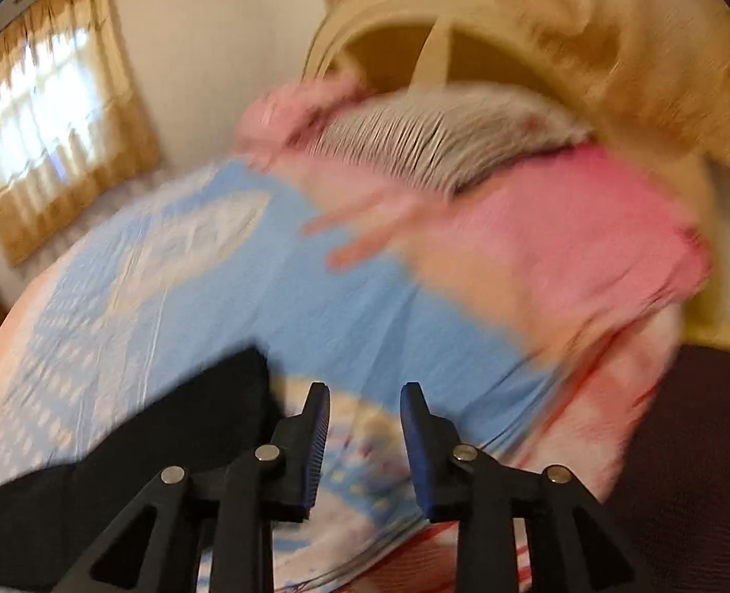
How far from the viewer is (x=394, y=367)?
16.9cm

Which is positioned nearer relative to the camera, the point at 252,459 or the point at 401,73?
the point at 252,459

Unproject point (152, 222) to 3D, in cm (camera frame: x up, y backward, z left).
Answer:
(22.0, -73.9, 60.7)

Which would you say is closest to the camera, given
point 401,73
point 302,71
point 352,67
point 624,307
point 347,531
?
point 347,531

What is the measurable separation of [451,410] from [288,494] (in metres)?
0.092

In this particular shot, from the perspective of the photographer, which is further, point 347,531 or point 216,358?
point 216,358

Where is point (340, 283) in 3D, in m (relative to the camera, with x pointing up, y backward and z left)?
(0.011, -0.263, 0.020)

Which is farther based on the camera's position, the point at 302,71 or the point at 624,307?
the point at 302,71

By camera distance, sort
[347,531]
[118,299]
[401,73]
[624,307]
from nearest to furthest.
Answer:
1. [347,531]
2. [624,307]
3. [118,299]
4. [401,73]

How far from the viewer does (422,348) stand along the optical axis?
0.569ft

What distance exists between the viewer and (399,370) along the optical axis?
0.545 feet

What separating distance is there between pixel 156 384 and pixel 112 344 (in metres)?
0.178

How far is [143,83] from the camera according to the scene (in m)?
1.398

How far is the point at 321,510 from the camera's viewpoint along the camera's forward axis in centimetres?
11.5

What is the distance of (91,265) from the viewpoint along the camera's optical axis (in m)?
0.648

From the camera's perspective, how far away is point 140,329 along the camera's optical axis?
338mm

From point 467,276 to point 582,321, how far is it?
87mm

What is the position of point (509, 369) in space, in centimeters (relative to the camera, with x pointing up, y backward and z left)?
(-3.6, -14.3, -7.2)

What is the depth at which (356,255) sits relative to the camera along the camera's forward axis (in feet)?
0.974

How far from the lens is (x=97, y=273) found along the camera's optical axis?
1.868 feet

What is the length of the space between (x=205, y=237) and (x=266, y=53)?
6.935ft

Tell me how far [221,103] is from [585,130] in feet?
7.383

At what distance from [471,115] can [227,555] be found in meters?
0.556
